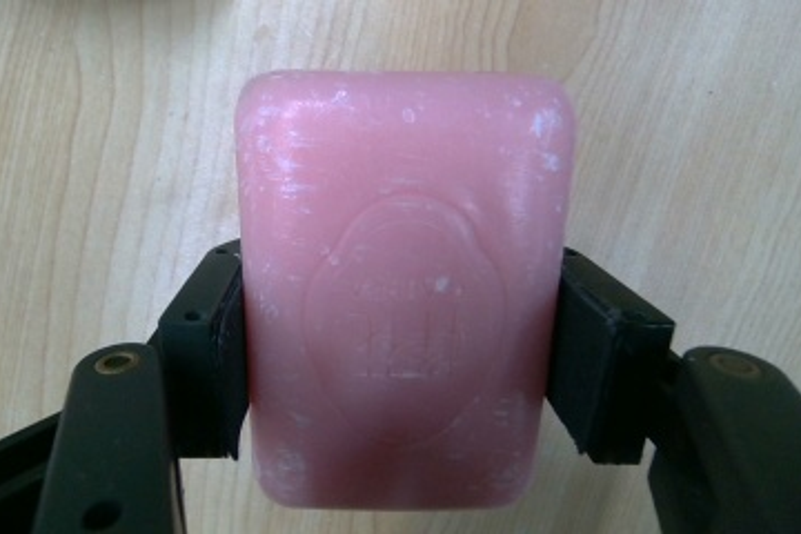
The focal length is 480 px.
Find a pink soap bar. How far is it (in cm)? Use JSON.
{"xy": [403, 165], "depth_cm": 7.3}
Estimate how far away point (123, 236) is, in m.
0.146
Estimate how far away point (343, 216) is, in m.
0.075
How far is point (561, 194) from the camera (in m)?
0.075
